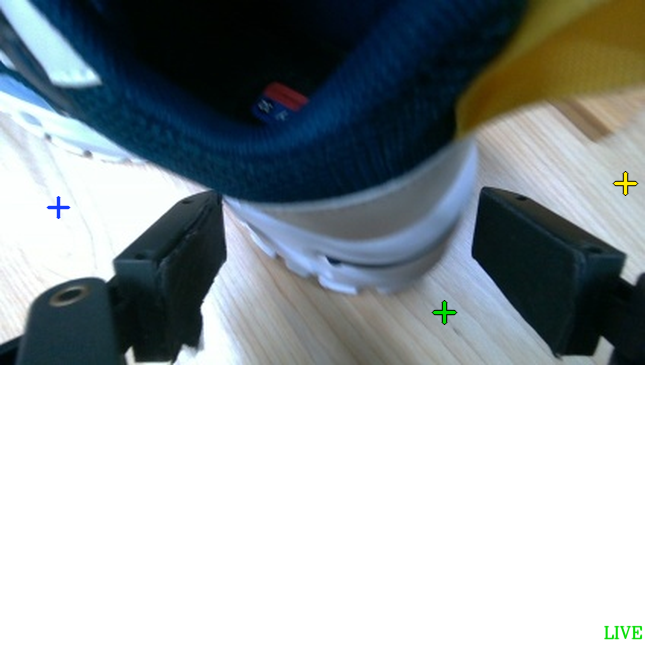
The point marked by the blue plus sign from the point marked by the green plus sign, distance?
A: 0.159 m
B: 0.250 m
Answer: A: 0.159 m
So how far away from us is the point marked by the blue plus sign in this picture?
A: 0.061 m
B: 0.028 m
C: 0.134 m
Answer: C: 0.134 m
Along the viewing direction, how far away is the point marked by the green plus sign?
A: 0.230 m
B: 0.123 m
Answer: B: 0.123 m
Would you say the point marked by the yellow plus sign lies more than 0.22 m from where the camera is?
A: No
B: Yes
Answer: A: No
